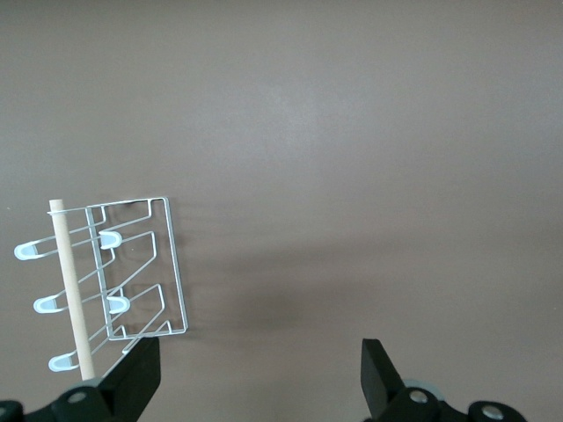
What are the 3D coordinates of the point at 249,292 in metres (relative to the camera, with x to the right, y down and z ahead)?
(-0.057, 0.128, 0.561)

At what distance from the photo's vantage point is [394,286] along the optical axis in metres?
0.553

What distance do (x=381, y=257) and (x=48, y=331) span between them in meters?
0.577

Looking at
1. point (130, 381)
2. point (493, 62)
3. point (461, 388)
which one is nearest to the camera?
point (130, 381)

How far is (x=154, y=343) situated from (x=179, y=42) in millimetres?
503

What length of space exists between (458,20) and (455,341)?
0.504 meters

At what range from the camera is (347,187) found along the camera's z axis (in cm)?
53.7

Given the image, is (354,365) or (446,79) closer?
(446,79)

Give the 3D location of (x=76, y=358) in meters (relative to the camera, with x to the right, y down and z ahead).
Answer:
(-0.359, 0.248, 0.583)

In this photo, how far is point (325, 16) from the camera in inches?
20.03

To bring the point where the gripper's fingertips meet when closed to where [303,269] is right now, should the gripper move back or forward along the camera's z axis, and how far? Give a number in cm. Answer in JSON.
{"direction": "forward", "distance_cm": 39.0}

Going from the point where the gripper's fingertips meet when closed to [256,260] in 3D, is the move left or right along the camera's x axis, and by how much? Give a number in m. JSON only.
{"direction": "left", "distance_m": 0.035}

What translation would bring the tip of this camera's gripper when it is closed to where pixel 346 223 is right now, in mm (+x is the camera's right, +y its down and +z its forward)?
(109, -48, 380)

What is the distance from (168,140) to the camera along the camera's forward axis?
0.536 meters

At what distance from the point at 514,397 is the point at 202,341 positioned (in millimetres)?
533

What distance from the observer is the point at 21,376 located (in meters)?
0.591

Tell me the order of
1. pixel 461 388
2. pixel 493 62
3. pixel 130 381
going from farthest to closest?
pixel 461 388
pixel 493 62
pixel 130 381

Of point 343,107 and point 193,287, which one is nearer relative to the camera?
point 343,107

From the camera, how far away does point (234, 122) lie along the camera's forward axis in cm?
53.0

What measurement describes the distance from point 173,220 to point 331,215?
254mm

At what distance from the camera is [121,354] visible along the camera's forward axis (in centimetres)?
58.0

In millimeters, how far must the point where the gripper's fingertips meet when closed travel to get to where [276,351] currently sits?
441

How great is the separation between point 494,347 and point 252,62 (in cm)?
60.4

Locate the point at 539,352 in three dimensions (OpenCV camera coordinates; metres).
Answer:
(0.423, 0.227, 0.559)

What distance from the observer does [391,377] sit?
0.116 m

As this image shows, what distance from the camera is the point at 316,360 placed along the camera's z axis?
0.572m

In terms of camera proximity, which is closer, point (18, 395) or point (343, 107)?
point (343, 107)
